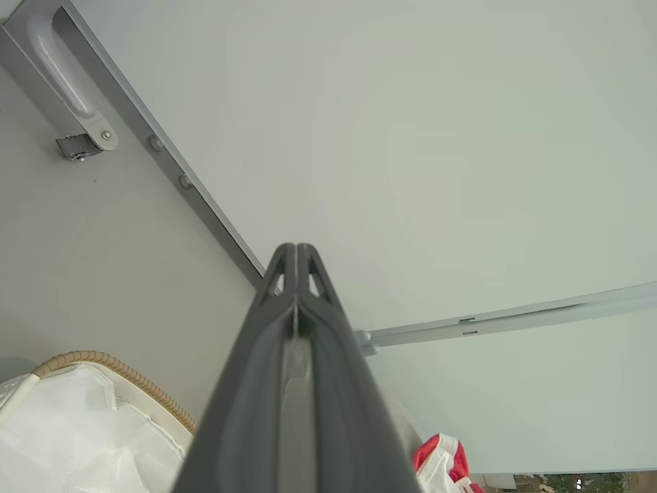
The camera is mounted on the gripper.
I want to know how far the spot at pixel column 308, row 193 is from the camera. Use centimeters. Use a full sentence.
Looking through the camera, the spot at pixel column 308, row 193 is about 65 centimeters away.
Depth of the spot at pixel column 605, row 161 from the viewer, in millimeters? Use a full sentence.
Along the camera's viewing axis, the spot at pixel column 605, row 161 is 559 millimeters out.
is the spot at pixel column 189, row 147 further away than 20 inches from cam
Yes.
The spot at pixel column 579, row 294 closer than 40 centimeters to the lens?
No.
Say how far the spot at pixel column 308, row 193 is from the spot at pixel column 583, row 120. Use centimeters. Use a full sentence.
Measured in 3D, the distance from the spot at pixel column 308, row 193 to the spot at pixel column 583, row 120 is 44 centimeters.
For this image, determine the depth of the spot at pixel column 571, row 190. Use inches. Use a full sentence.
The camera is separated from the spot at pixel column 571, row 190 by 24 inches.
